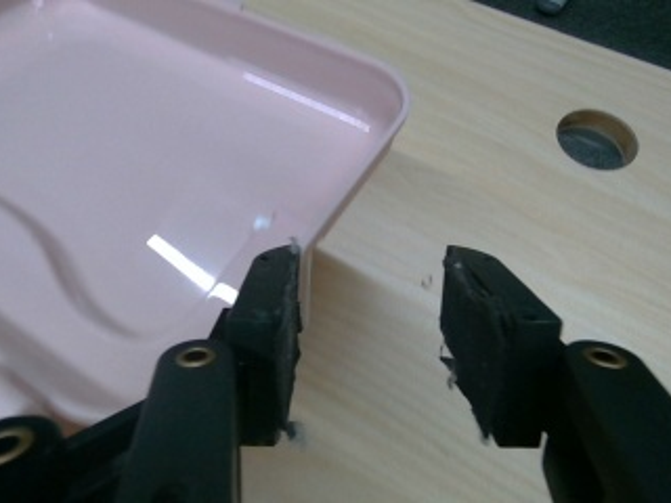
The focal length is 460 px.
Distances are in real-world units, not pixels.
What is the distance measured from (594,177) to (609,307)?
0.085 m

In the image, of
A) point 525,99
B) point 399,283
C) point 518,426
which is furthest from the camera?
point 525,99

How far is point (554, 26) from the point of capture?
1.261m

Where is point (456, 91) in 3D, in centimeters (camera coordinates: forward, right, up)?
(31.1, 8.2, 10.9)

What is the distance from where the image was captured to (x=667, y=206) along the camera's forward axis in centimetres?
26.8

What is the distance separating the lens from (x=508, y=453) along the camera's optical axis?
0.686ft

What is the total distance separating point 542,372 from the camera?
7.2cm

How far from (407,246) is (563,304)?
0.284 feet

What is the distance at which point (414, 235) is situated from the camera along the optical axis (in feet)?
0.856

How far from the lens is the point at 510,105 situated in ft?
0.999

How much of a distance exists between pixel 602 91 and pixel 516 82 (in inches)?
2.25

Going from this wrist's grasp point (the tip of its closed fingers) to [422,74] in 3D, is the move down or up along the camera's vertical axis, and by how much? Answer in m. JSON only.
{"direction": "up", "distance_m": 0.130}

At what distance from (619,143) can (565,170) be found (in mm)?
59

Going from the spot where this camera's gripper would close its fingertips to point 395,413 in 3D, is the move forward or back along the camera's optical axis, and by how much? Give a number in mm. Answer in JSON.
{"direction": "forward", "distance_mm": 105}

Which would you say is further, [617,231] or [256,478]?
[617,231]

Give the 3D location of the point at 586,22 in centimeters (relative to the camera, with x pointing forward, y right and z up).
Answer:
(126.3, 69.6, 63.8)

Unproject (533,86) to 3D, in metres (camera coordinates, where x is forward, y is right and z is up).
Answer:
(0.312, 0.135, 0.113)

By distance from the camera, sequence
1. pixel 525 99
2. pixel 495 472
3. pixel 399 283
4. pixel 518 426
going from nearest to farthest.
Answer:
pixel 518 426 < pixel 495 472 < pixel 399 283 < pixel 525 99

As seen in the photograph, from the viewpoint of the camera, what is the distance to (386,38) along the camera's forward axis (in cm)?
33.5

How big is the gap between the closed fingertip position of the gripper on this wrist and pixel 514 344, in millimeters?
47

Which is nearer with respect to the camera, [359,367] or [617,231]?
[359,367]

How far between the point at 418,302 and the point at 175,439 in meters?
0.200

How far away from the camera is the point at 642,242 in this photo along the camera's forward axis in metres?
0.257

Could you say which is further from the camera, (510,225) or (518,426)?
(510,225)

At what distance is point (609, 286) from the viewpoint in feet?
0.804

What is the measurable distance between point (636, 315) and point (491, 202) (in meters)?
0.095

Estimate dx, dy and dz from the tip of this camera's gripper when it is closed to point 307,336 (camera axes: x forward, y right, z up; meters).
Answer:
(0.123, -0.022, -0.037)
